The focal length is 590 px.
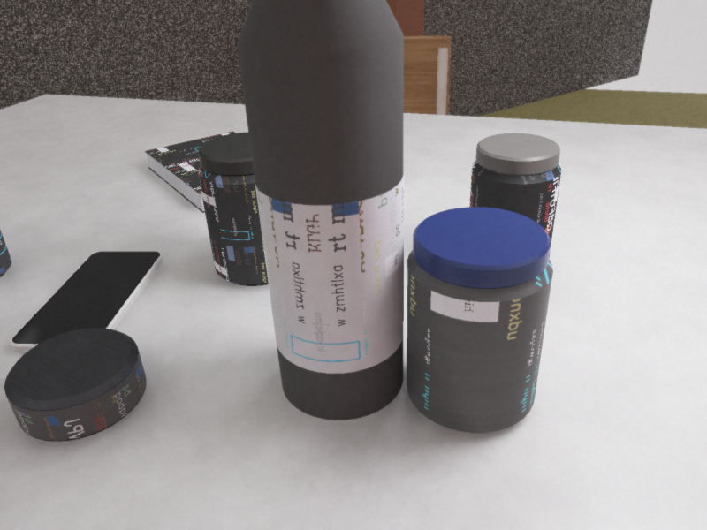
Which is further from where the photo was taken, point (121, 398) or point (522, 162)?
point (522, 162)

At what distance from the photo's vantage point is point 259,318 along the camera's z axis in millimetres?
500

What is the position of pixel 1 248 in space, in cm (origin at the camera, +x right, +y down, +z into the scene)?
(-33.8, -1.6, 57.1)

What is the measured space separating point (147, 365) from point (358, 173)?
24.6 centimetres

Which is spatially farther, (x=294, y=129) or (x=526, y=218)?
(x=526, y=218)

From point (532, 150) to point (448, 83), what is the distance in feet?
4.342

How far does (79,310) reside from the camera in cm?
50.7

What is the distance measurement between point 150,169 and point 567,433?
2.160 feet

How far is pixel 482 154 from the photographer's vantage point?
0.487m

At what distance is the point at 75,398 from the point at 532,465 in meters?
0.283

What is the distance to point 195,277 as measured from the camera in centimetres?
56.3

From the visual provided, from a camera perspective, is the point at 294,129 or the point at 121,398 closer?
the point at 294,129

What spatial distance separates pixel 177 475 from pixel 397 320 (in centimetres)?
16.4

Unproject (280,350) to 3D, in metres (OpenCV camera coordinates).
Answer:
(-0.048, 0.056, 0.393)

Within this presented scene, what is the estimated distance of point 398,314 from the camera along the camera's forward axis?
1.245 feet

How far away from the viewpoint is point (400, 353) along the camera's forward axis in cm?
40.2

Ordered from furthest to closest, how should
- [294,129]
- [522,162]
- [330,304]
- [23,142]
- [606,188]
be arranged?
1. [23,142]
2. [606,188]
3. [522,162]
4. [330,304]
5. [294,129]

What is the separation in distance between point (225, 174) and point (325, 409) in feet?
0.705

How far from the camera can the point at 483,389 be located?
1.157 feet

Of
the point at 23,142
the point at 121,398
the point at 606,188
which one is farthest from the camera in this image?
the point at 23,142

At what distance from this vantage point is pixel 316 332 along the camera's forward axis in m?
0.359

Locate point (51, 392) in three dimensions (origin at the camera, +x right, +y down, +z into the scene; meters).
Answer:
(-0.191, 0.081, 0.376)

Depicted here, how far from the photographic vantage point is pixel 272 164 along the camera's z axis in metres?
0.315
